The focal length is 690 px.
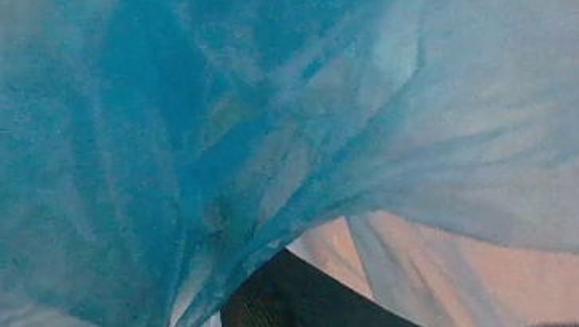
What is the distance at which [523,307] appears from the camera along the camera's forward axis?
0.724 ft

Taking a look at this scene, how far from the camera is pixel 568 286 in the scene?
8.76 inches

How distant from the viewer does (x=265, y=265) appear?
106mm

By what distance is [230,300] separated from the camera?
0.111 metres
